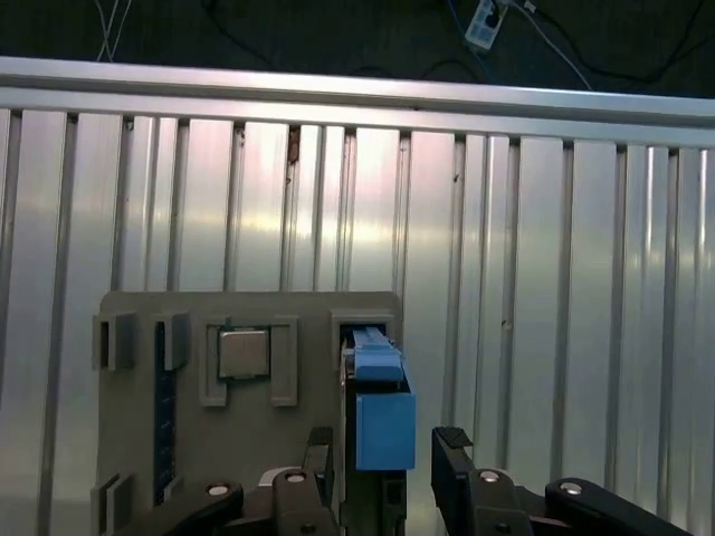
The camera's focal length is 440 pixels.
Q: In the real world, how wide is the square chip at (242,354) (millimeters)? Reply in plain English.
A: For the square chip at (242,354), the width is 32 millimetres.
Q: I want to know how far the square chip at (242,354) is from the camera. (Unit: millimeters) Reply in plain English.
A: The depth of the square chip at (242,354) is 294 millimetres.
